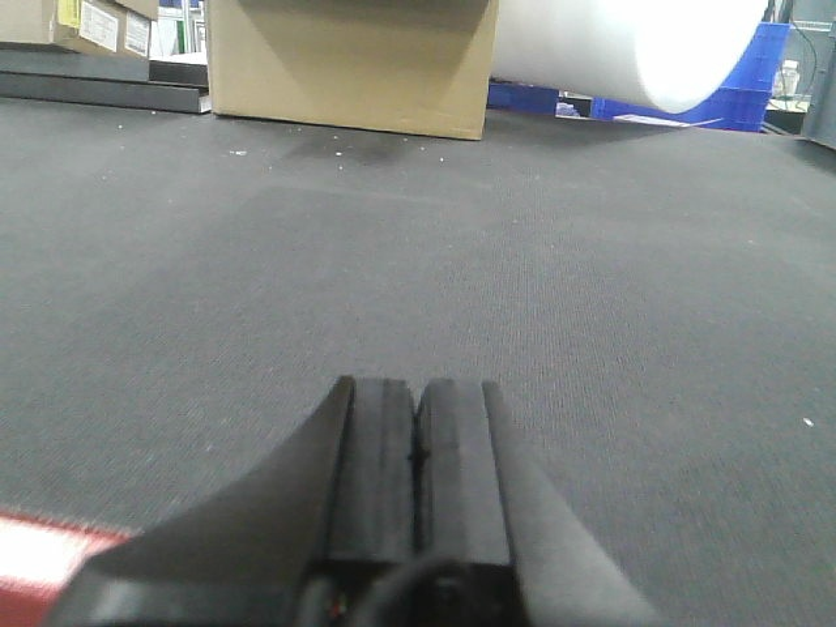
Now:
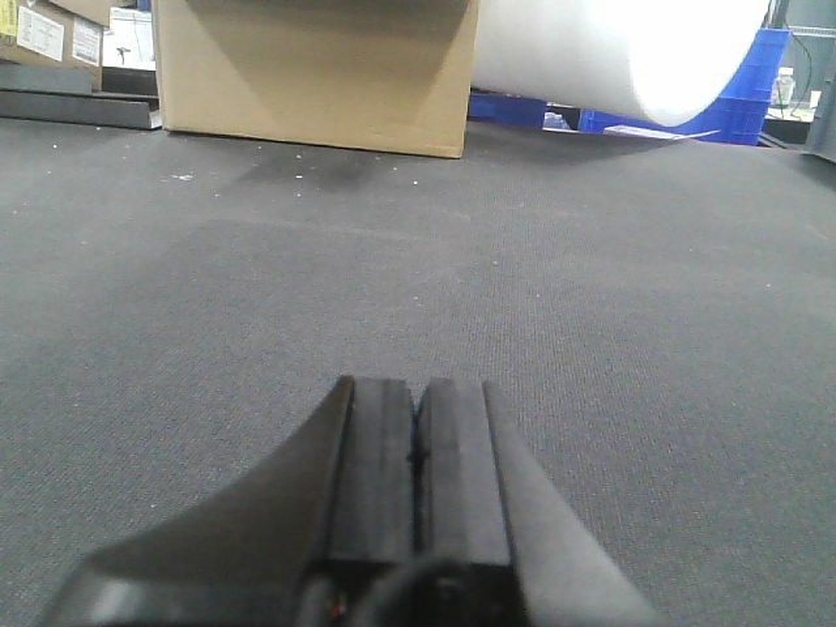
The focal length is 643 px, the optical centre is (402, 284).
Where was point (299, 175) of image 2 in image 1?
[339, 152]
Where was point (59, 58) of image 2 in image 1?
[114, 48]
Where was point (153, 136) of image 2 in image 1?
[203, 119]
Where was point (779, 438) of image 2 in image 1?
[743, 342]
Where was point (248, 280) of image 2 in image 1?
[310, 230]
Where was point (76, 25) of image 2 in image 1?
[128, 19]
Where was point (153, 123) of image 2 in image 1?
[202, 108]
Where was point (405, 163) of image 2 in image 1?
[431, 144]
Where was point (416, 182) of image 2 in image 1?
[442, 159]
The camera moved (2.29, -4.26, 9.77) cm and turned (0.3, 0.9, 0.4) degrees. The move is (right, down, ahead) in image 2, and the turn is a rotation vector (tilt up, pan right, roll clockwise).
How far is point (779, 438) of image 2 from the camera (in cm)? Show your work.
Match in image 1: (743, 342)
Lens distortion: small
With the camera's turn undone = (743, 342) rotated by (-0.3, -0.9, -0.4) degrees = (731, 343)
Disparity in y = 343 − 438 = -95 px
Pixels from centre = 343 − 284 = 59 px
Depth = (focal length × move down − pixels from centre × move ahead) / disparity = (643 × (-4.26) − 59 × 9.77) / (-95) = (-2739.18 − 576.43) / (-95) = -3315.61 / (-95) = 34.9 cm
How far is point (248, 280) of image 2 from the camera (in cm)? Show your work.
Match in image 1: (310, 230)
Lens distortion: small
With the camera's turn undone = (310, 230) rotated by (-0.3, -0.9, -0.4) degrees = (299, 234)
Disparity in x = 299 − 248 = 51 px
Pixels from centre = 299 − 402 = -103 px
Depth = (focal length × move right − pixels from centre × move ahead) / disparity = (643 × 2.29 − (-103) × 9.77) / 51 = (1472.47 − (-1006.31)) / 51 = 2478.78 / 51 = 48.6 cm
